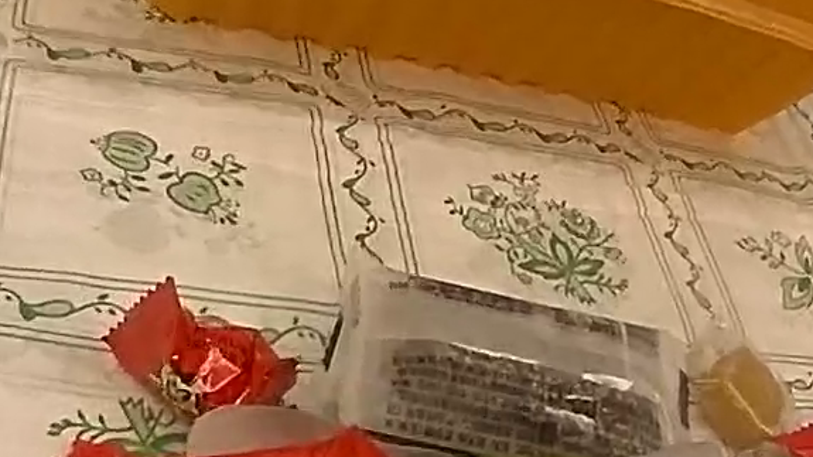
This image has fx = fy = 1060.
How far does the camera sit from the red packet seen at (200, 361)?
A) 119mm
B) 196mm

B

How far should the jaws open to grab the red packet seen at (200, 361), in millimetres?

18mm

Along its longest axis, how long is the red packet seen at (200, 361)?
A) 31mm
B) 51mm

A

